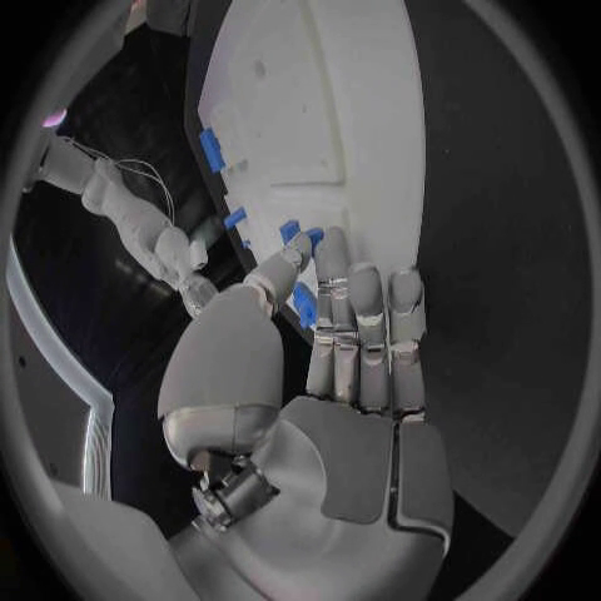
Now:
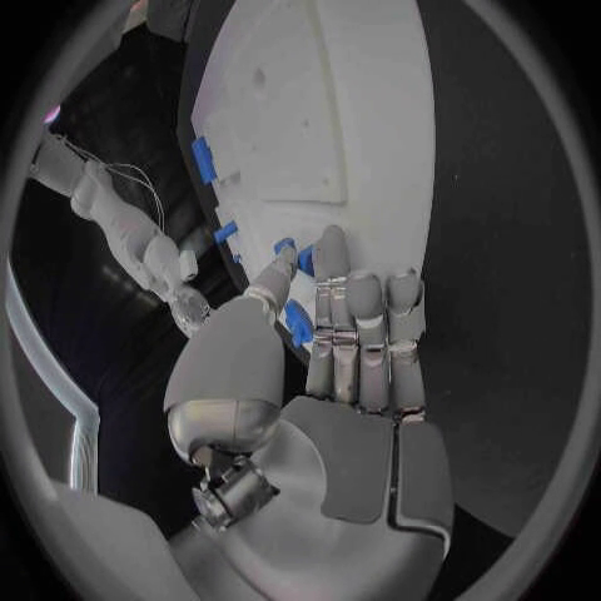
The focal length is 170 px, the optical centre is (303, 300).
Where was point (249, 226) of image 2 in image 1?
[257, 211]
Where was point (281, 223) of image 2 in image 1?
[286, 206]
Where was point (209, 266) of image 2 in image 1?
[221, 253]
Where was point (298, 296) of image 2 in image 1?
[305, 277]
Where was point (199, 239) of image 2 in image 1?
[210, 228]
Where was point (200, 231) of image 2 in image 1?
[211, 219]
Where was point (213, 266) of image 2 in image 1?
[224, 253]
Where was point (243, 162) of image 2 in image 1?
[249, 149]
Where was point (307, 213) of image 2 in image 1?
[309, 195]
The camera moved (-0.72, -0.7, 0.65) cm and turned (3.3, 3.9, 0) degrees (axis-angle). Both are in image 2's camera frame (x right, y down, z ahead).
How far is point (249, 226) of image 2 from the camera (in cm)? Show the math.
Match in image 1: (257, 211)
Lens distortion: too large to triangulate
Depth by eye ≈ 24.0 cm
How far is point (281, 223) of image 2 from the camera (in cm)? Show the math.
Match in image 1: (286, 206)
Lens distortion: too large to triangulate
Depth by eye ≈ 17.2 cm
